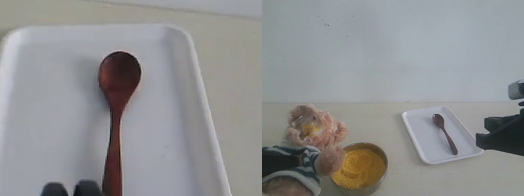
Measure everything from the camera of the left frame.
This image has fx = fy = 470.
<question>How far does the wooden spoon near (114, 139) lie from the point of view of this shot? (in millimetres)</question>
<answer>405 millimetres</answer>
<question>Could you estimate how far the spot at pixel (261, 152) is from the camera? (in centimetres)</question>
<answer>41.5 centimetres</answer>
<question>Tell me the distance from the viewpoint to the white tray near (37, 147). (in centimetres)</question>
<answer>40.3 centimetres</answer>
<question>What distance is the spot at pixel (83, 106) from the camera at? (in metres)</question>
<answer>0.441 metres</answer>
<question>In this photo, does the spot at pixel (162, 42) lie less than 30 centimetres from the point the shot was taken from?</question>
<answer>No</answer>
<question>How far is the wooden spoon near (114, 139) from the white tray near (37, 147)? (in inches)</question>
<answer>2.6 inches</answer>
